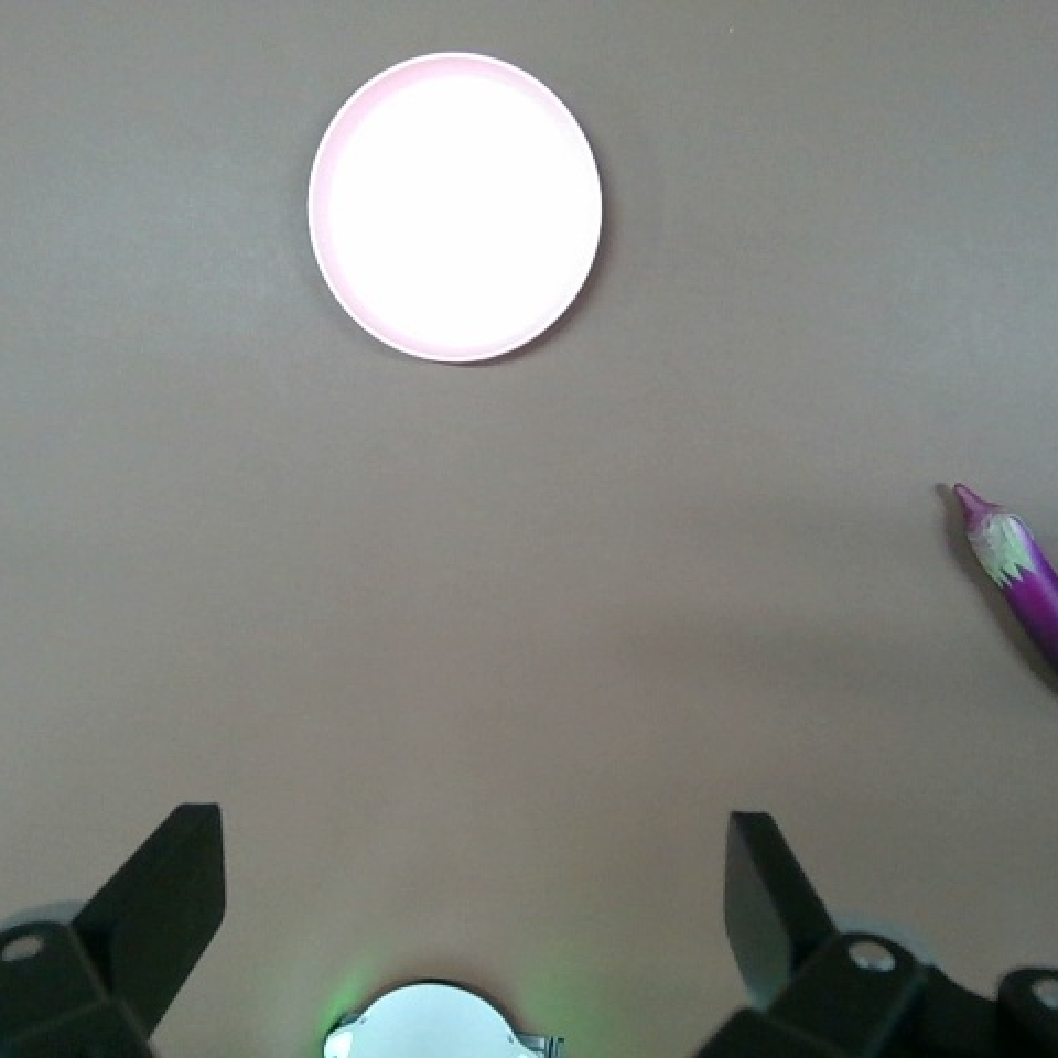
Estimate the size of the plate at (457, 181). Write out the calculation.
Real span ≈ 19.8 cm
Edges: (455, 54), (455, 360)
Apparent span = 360 − 54 = 306 px
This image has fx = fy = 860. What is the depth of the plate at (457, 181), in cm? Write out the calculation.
Distance = focal length × real span / apparent span = 860 × 19.8 / 306 = 55.6 cm
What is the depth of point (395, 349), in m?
0.612
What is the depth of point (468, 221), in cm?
58.8
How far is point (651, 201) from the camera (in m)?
0.588
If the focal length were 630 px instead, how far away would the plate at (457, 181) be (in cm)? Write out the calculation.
Distance = focal length × real span / apparent span = 630 × 19.8 / 306 = 40.8 cm
